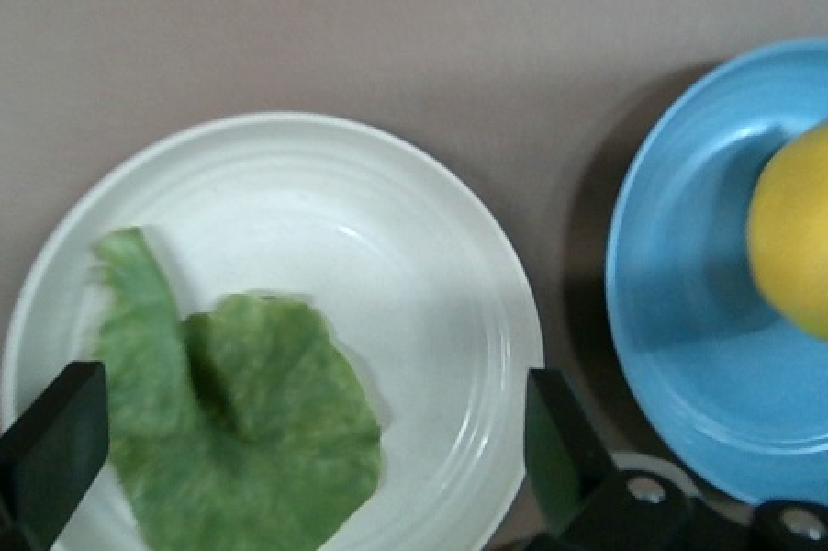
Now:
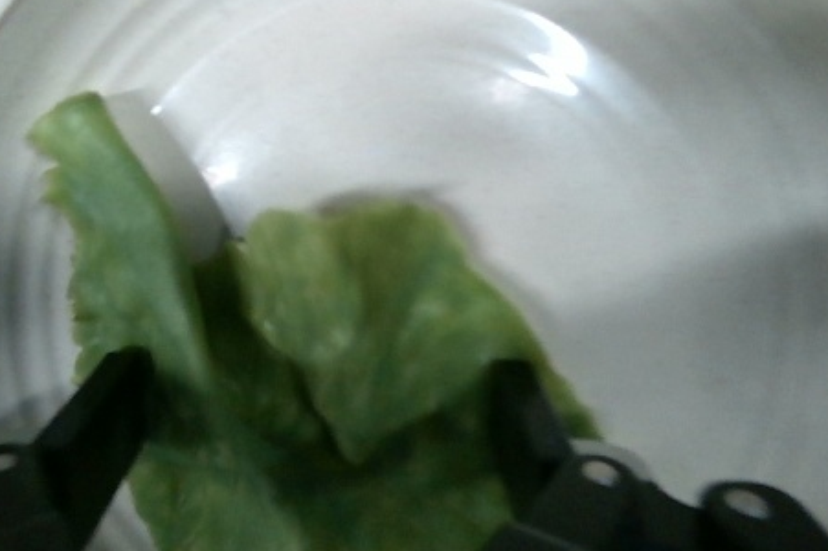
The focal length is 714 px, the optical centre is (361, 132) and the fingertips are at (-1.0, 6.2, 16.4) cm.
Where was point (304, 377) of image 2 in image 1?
[233, 384]
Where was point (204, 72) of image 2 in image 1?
[198, 220]
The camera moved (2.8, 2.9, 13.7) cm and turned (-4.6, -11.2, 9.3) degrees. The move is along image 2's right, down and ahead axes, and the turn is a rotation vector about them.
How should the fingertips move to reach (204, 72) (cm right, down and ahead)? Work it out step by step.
Same point in image 1: (198, 220)
Lens distortion: small
Corrected for the turn = (198, 220) rotated by (4.6, 11.2, -9.3) degrees = (352, 174)
Shift in x = 352 - 204 = 148 px
Pixels from centre = 352 - 361 = -9 px
Depth = (focal length * move right - pixels from centre * move ahead) / shift = (714 * 2.8 - (-9) * 13.7) / 148 = (1999.2 - (-123.3)) / 148 = 2122.5 / 148 = 14.3 cm
Right of the camera = (x - centre x) * depth / focal length = (204 - 361) * 14.3 / 714 = -3.1 cm
Down from the camera = (y - centre y) * depth / focal length = (72 - 132) * 14.3 / 714 = -1.2 cm
Offset = (right, down, depth) - fingertips = (-3.1, -1.2, 14.3) - (-1.0, 6.2, 16.4) = (-2.1, -7.4, -2.1) cm
Between the fingers? no
